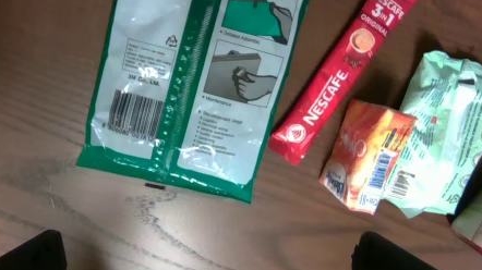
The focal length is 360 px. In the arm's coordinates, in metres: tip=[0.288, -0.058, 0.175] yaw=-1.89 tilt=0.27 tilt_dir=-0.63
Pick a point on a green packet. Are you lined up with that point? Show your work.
Green packet: at (457, 101)
Going straight down, the gripper lands at: (186, 125)
Gap right in the image ≈ 0.203 m
Gap up in the image ≈ 0.017 m
Image right, in the arm's axes = (cos(yaw), sin(yaw)) = (cos(-1.89), sin(-1.89)) = (-0.314, -0.949)
Image up, in the arm's axes = (-sin(yaw), cos(yaw)) = (0.949, -0.314)
Move = gap right × image right + gap up × image up = 0.203 × (-0.314, -0.949) + 0.017 × (0.949, -0.314) = (-0.048, -0.198) m
Goal = tip + move = (0.288, -0.058) + (-0.048, -0.198) = (0.240, -0.256) m
Length of the move = √((-0.048)² + (-0.198)²) = 0.204 m
Lined up (within 0.02 m)? 0.204 ≥ 0.02, so no
